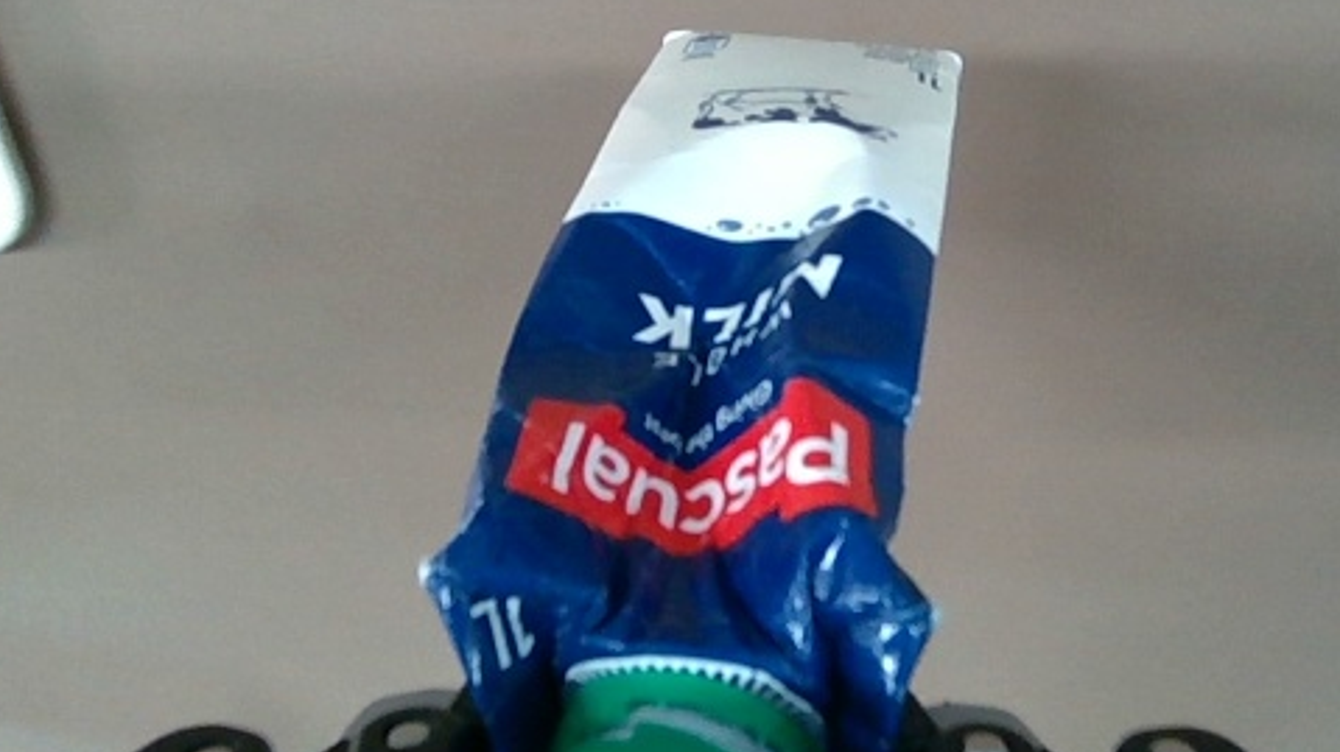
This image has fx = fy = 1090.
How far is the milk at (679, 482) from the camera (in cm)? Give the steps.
Actual span ≈ 5.1 cm
Edges: (476, 472), (901, 493)
Span in the image = √((901 − 476)² + (493 − 472)²) = 426 px
Distance = focal length × actual span ÷ span in the image = 1090 × 5.1 ÷ 426 = 13.0 cm
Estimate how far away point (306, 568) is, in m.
0.567
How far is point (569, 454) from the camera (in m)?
0.135
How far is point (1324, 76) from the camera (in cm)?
39.3
